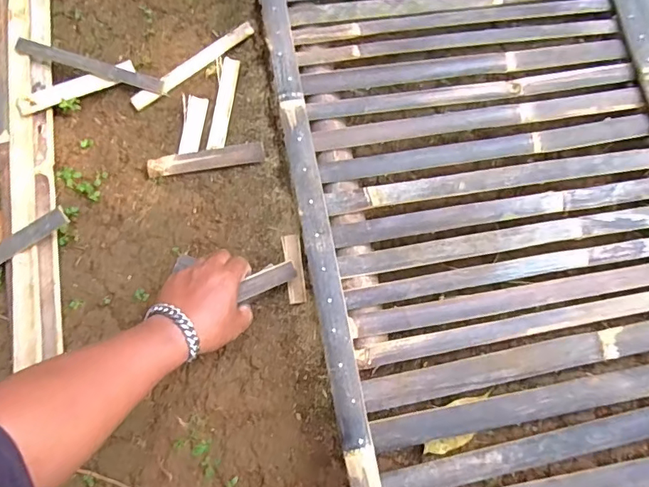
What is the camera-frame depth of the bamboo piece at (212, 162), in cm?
61.8
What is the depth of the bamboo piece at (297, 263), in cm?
59.0
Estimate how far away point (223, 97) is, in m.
0.641
